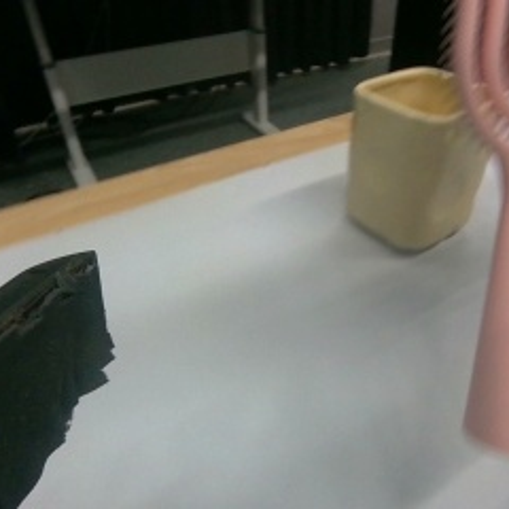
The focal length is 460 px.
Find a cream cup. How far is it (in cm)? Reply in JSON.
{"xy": [410, 160], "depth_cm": 30.4}
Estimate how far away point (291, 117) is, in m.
2.105
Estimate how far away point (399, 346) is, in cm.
28.6
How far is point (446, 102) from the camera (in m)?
0.352
